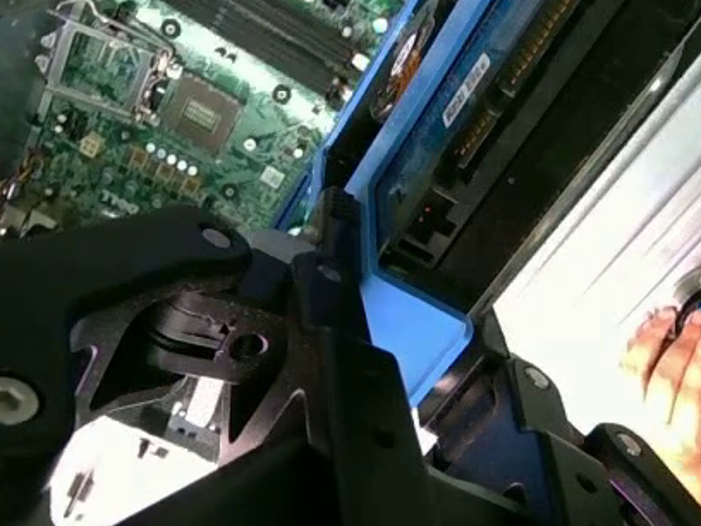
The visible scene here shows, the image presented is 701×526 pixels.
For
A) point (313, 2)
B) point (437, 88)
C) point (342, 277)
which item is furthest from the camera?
point (313, 2)

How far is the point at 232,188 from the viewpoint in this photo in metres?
0.454

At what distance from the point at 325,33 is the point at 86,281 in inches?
13.51

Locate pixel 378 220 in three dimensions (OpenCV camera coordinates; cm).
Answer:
(0.6, -0.9, 15.1)

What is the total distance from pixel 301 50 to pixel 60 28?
135 mm

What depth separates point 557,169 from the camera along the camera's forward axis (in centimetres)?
13.0

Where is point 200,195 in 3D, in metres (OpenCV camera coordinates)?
(-0.100, -0.045, 0.457)

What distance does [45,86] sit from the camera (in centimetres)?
43.5

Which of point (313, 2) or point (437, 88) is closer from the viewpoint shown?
point (437, 88)

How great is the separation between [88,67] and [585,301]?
1.229 feet

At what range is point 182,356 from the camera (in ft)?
0.348

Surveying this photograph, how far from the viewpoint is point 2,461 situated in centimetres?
6.2

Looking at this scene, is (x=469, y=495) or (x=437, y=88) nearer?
(x=469, y=495)

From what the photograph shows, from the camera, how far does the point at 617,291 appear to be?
1.635 ft

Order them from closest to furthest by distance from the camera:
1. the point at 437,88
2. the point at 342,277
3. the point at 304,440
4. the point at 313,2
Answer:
the point at 304,440, the point at 342,277, the point at 437,88, the point at 313,2

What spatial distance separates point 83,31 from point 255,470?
0.379m

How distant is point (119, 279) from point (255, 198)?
14.60 inches

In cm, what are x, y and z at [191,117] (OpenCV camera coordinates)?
(-9.9, -9.1, 43.2)

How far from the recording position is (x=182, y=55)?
41.6 centimetres

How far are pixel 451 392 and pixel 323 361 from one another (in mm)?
53

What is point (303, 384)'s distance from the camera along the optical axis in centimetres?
9.3

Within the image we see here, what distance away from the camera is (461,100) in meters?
0.137

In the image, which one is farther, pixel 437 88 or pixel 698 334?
pixel 698 334
